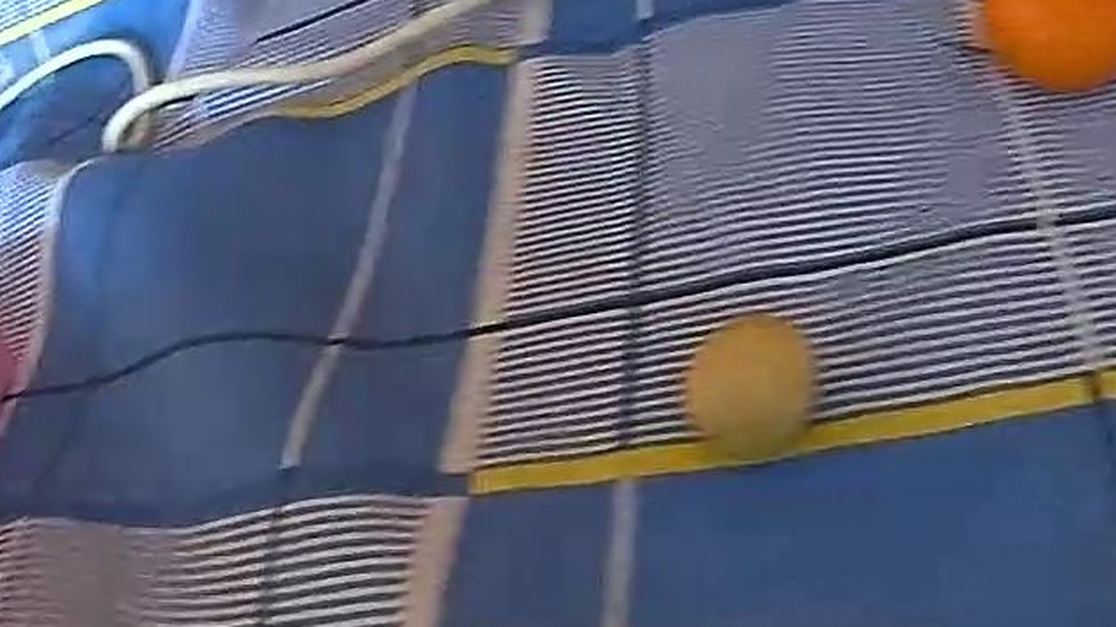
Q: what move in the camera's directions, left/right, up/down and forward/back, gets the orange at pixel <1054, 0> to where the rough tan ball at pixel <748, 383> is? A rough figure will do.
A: Left: 8 cm, then down: 9 cm, then back: 4 cm
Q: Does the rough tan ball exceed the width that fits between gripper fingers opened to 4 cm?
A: No
